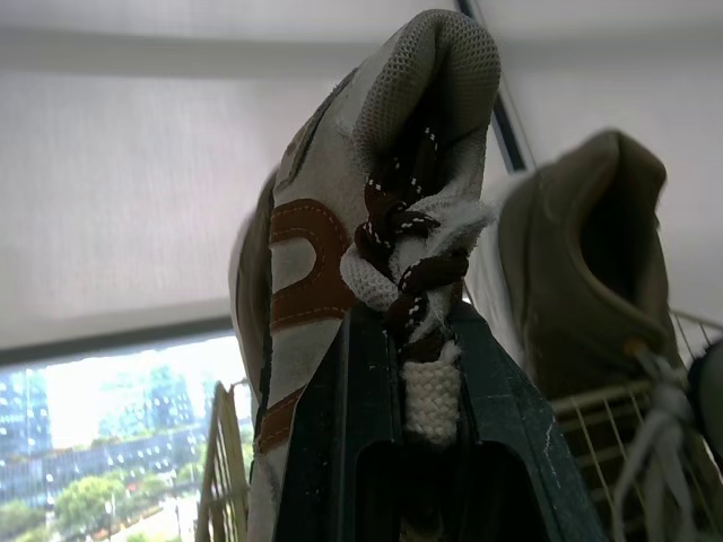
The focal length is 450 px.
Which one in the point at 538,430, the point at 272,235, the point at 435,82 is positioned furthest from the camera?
the point at 272,235

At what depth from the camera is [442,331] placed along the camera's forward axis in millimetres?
72

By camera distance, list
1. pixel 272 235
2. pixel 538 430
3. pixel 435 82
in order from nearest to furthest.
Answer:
pixel 538 430 < pixel 435 82 < pixel 272 235

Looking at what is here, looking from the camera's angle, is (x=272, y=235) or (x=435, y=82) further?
(x=272, y=235)

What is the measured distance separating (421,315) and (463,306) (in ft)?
0.036

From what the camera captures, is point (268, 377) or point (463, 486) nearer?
point (463, 486)

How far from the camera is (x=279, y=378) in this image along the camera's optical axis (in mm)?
107

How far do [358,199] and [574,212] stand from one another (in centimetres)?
13.2

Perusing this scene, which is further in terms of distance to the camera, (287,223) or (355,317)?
(287,223)

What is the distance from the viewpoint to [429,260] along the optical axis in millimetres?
74

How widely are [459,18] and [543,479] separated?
0.080 metres

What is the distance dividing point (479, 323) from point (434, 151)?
38 millimetres

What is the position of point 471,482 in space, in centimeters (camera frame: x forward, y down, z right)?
(6.2, 3.0, 1.5)

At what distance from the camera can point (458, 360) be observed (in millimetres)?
69

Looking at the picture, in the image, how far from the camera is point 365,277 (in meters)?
0.078

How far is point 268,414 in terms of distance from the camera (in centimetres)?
10.7

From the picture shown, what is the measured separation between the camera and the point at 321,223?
10.9 centimetres

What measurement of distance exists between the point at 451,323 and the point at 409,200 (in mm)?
26

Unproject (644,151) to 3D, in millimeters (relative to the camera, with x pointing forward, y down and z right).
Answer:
(201, -53, 128)

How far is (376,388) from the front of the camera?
0.207ft

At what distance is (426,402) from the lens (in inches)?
2.54

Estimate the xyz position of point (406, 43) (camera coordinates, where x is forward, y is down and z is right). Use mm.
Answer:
(82, -42, 8)
